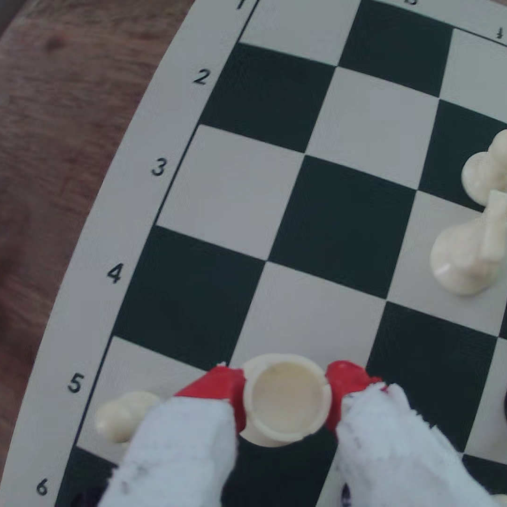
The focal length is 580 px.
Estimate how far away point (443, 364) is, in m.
0.164
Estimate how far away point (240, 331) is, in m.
0.170
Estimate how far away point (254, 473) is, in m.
0.158
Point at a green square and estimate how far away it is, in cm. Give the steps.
Pixel: (341, 229)
Endpoints: (286, 206), (400, 244)
Size in pixels = sqrt((400 - 286)^2 + (244 - 206)^2) = 120 px
Actual size: about 3.7 cm
Distance = focal length * actual size / size in pixels = 580 * 3.7 / 120 = 17.9 cm
